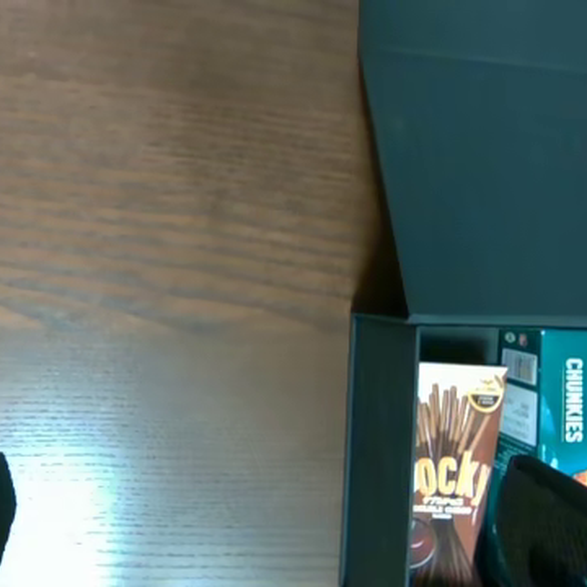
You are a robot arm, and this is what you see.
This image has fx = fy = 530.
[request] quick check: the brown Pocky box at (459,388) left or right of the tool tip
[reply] right
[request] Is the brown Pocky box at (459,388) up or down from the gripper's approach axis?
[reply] down
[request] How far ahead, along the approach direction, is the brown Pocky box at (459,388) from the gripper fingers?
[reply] 183 mm
